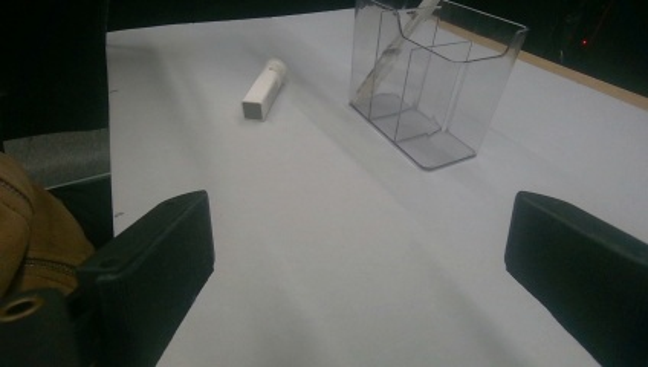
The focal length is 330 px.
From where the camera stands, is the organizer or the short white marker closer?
The closer one is the organizer.
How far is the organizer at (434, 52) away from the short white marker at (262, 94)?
Around 0.160 m.
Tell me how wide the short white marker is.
About 0.024 m, judging by the image.
